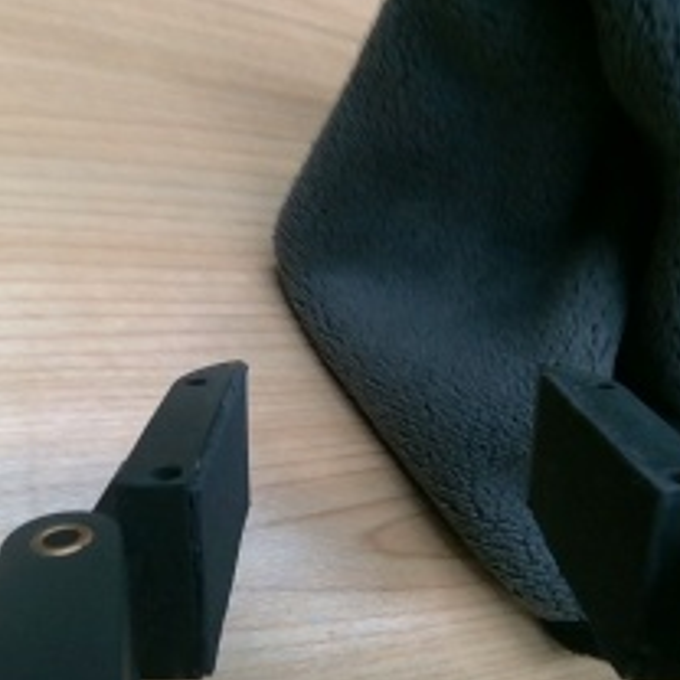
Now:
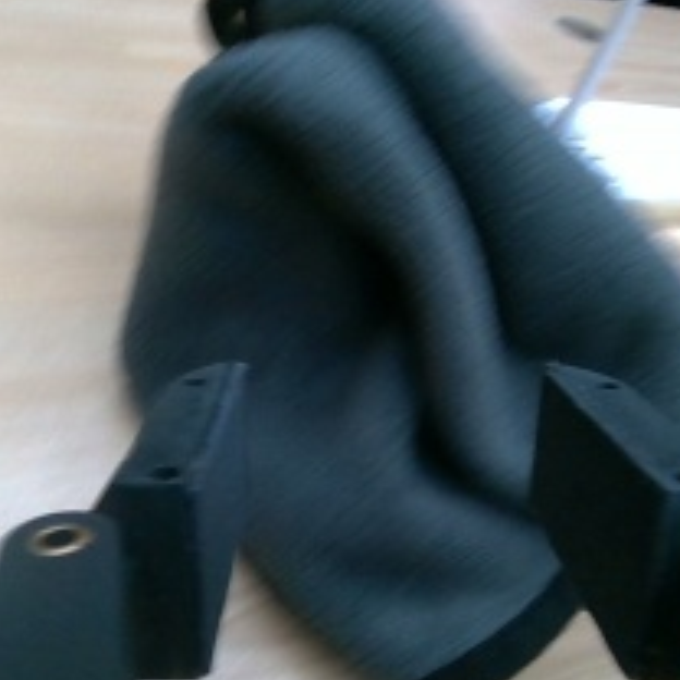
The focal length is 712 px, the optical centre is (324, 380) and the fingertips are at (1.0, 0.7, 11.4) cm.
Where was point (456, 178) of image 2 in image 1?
out of view
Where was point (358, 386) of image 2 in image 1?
[571, 285]
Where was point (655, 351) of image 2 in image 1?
out of view
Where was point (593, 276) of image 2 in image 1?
out of view
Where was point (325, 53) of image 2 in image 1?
out of view
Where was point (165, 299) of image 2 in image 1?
[346, 170]
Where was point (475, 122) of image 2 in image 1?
out of view
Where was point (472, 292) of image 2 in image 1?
out of view
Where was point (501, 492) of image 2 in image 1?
out of view
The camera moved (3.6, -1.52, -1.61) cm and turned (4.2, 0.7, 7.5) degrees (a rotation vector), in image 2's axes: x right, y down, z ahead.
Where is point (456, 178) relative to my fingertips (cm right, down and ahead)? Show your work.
Match in image 1: out of view, so can't triangulate
Depth ~ 14.7 cm
Right of the camera = (x - centre x) * depth / focal length = (456 - 324) * 14.7 / 712 = 2.7 cm
Down from the camera = (y - centre y) * depth / focal length = (178 - 380) * 14.7 / 712 = -4.2 cm
From the fingertips = (right, down, depth) - fingertips = (2.7, -4.2, 14.7) - (1.0, 0.7, 11.4) = (1.7, -4.9, 3.3) cm
Would the fingertips close on that exact spot? no
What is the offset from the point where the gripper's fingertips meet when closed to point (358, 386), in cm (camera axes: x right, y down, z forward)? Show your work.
Match in image 1: (571, 285)
Lens distortion: small
Corrected for the turn = (571, 285) rotated by (-4.2, -0.7, -7.5) degrees = (548, 307)
Disparity in x = 548 - 358 = 190 px
Pixels from centre = 548 - 324 = 224 px
Depth = (focal length * move right - pixels from centre * move ahead) / disparity = (712 * 3.6 - 224 * (-1.61)) / 190 = (2563.2 - (-360.64)) / 190 = 2923.84 / 190 = 15.4 cm
Right of the camera = (x - centre x) * depth / focal length = (358 - 324) * 15.4 / 712 = 0.7 cm
Down from the camera = (y - centre y) * depth / focal length = (386 - 380) * 15.4 / 712 = 0.1 cm
From the fingertips = (right, down, depth) - fingertips = (0.7, 0.1, 15.4) - (1.0, 0.7, 11.4) = (-0.3, -0.6, 4.0) cm
Would the fingertips close on that exact spot? no
